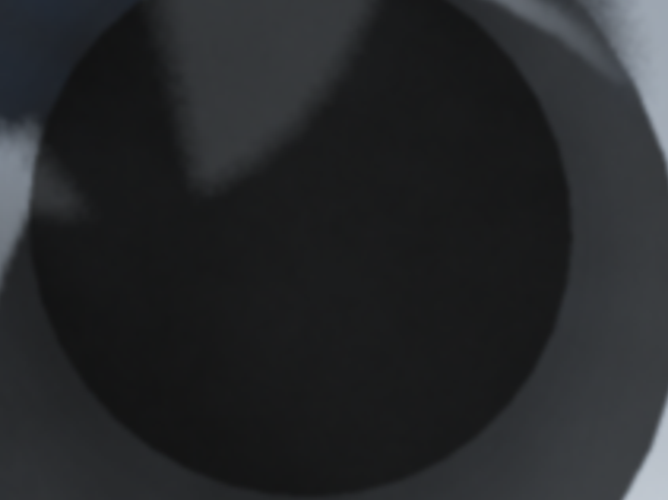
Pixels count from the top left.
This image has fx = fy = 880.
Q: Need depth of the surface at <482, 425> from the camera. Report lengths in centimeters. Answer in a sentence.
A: The image puts the surface at <482, 425> at a depth of 13 cm.
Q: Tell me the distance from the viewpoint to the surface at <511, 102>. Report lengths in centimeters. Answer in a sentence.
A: Seen from the camera, the surface at <511, 102> lies at a depth of 12 cm.
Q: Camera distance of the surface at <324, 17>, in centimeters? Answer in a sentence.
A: The distance from the camera to the surface at <324, 17> is 12 cm.
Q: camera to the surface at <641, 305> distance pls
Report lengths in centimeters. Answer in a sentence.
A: In this image, the depth of the surface at <641, 305> is roughly 9 cm.
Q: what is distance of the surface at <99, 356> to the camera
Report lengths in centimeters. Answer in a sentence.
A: Along the camera's viewing axis, the surface at <99, 356> is 13 cm out.
